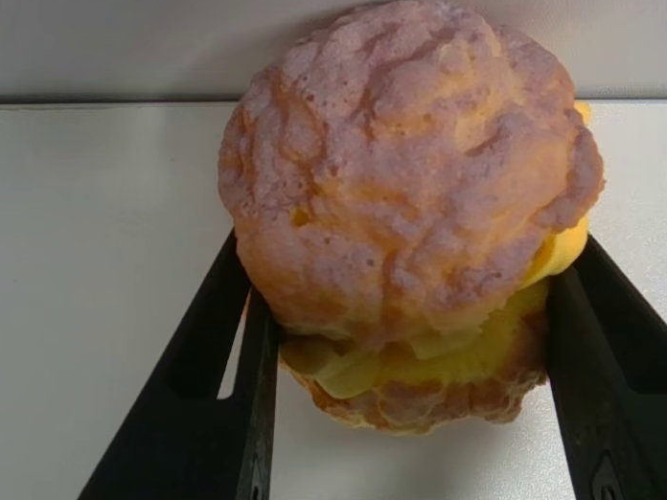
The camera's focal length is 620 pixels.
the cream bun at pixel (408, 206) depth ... 9.3 cm.
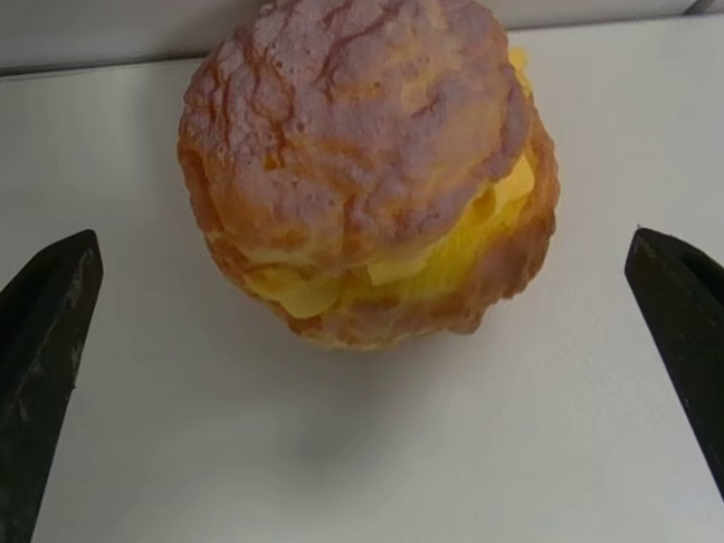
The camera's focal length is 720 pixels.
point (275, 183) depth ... 12.8 cm.
